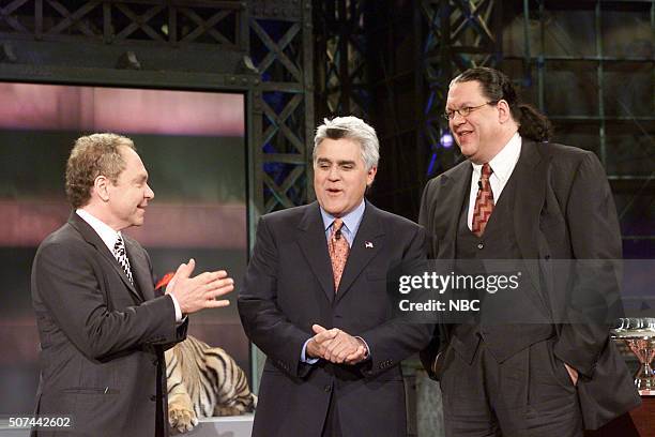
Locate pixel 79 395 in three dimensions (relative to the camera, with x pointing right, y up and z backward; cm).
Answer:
(-67, -48, -534)

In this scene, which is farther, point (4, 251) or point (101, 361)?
point (4, 251)

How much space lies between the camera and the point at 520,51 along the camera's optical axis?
106ft

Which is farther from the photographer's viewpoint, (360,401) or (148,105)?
(148,105)

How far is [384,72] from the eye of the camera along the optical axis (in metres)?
29.6

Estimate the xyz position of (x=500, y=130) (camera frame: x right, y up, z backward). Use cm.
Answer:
(52, 26, -591)

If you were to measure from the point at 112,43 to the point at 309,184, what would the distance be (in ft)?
6.19

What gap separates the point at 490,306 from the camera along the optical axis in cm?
570

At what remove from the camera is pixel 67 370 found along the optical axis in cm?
535

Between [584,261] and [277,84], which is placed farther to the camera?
[277,84]

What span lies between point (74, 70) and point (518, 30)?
19.6 m

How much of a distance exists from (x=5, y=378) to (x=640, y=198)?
20217mm

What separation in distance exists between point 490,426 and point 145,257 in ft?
4.03

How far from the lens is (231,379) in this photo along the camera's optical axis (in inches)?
412

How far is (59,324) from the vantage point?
533 centimetres

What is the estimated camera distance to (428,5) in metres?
25.2

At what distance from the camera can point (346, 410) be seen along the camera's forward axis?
543 centimetres

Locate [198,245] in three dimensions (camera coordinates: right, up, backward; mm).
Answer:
(-917, -194, -14062)

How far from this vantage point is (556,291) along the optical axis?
220 inches

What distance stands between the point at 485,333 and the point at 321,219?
0.59 metres

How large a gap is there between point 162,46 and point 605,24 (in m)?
19.8
